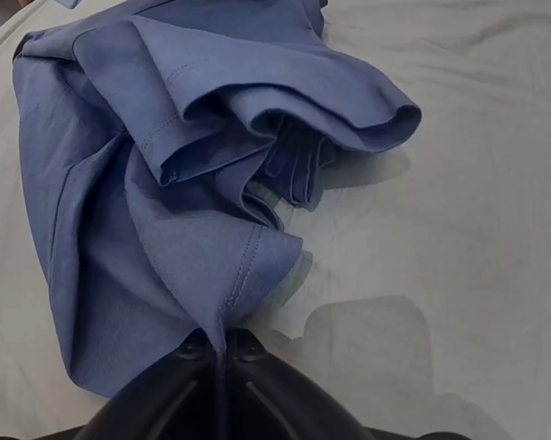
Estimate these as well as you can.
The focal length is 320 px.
Which is the closer of the two, the spot at (x=438, y=44) or the spot at (x=205, y=50)?
Options: the spot at (x=205, y=50) | the spot at (x=438, y=44)
=> the spot at (x=205, y=50)
I need to know which of the spot at (x=308, y=190) and the spot at (x=368, y=4) is farther from the camera.
Options: the spot at (x=368, y=4) | the spot at (x=308, y=190)
=> the spot at (x=368, y=4)
When you look at this picture and think about how far things are from the camera, which would you say is nearer, the spot at (x=388, y=136) or the spot at (x=462, y=111)?
Options: the spot at (x=462, y=111) | the spot at (x=388, y=136)
=> the spot at (x=388, y=136)
Depth to the spot at (x=384, y=288), please.
Options: 50.0 centimetres | 13.2 centimetres | 25.7 centimetres
=> 13.2 centimetres
Measure the spot at (x=388, y=136) to the spot at (x=462, y=111), straight line.
Options: 8.6 centimetres | 12.4 centimetres | 6.0 centimetres
=> 8.6 centimetres
What's the straight distance from the spot at (x=368, y=4) over to the spot at (x=384, y=288)?
Options: 69.7 centimetres | 28.4 centimetres | 44.5 centimetres
=> 28.4 centimetres
How far apart are the spot at (x=438, y=44) and the spot at (x=308, y=190) in real space, point to point?
Options: 27.9 centimetres | 13.1 centimetres | 19.1 centimetres | 40.7 centimetres
=> 19.1 centimetres
